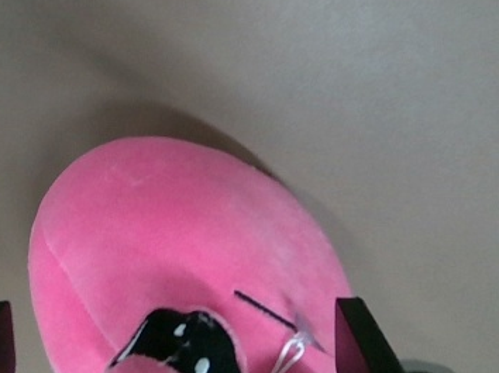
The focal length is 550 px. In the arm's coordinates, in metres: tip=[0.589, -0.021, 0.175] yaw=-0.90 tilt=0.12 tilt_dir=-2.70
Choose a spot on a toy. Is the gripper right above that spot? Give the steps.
Toy: pixel (179, 248)
Where the gripper would land: (187, 218)
Error right in the image ~ -0.003 m
Error up in the image ~ -0.008 m
Image right, in the arm's axes = (cos(yaw), sin(yaw)) = (cos(-0.90), sin(-0.90)) = (0.622, -0.783)
Image up, in the arm's axes = (-sin(yaw), cos(yaw)) = (0.783, 0.622)
Move = error right * image right + error up * image up = -0.003 * (0.622, -0.783) + (-0.008) * (0.783, 0.622) = (-0.008, -0.003) m
Goal = tip + move = (0.589, -0.021) + (-0.008, -0.003) = (0.581, -0.024) m
Length of the move = sqrt((-0.008)**2 + (-0.003)**2) = 0.009 m
Lined up (within 0.02 m)? 0.009 < 0.02, so yes
